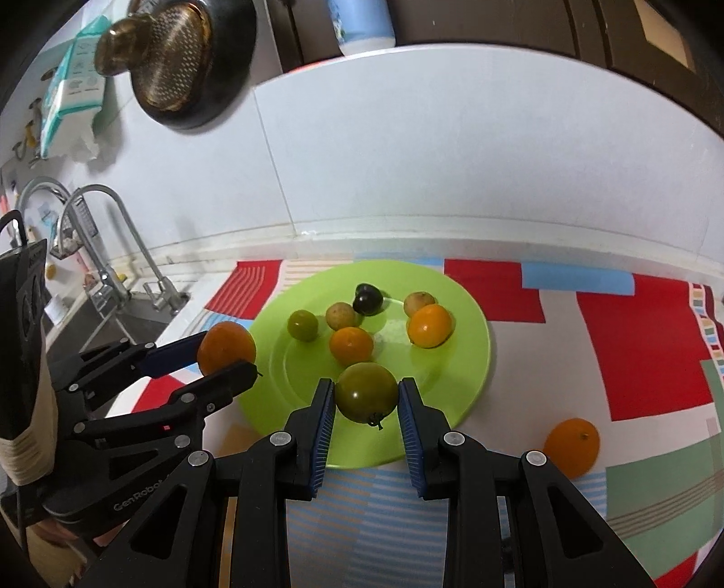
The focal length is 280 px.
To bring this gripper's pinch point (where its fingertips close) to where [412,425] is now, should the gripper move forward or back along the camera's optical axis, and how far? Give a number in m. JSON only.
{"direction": "back", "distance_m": 0.040}

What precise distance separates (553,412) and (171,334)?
1.443 ft

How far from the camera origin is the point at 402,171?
0.847ft

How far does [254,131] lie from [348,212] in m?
0.15

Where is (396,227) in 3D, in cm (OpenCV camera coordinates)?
(3.4, -9.4, 30.3)

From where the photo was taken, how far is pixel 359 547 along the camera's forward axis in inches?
4.89

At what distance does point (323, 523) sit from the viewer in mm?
139

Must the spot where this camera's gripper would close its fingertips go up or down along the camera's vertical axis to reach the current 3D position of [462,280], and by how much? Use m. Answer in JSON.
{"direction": "up", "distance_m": 0.068}

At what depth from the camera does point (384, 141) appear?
24.0cm

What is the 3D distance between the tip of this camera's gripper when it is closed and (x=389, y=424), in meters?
0.06

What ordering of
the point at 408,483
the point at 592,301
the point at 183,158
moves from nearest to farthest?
the point at 408,483 → the point at 592,301 → the point at 183,158

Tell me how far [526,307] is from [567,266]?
8.0cm

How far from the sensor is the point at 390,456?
0.15m

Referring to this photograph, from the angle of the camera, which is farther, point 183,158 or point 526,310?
point 183,158

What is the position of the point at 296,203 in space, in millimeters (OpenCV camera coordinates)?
(-86, -132, 317)

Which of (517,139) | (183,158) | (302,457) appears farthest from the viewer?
(183,158)

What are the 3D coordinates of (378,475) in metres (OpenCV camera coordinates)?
(0.008, 0.108, 0.160)

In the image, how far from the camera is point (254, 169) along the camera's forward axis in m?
0.29

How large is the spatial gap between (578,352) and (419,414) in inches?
7.75

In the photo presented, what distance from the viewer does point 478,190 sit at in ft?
0.81

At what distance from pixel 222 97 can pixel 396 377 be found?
34.5cm

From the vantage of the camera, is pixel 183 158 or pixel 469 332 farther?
pixel 183 158

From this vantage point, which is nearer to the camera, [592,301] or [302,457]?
[302,457]

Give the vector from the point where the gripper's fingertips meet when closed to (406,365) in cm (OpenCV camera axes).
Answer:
(3.1, 0.7, 8.9)

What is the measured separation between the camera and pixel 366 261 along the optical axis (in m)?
0.31

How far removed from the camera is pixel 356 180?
27.8cm

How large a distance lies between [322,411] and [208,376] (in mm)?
71
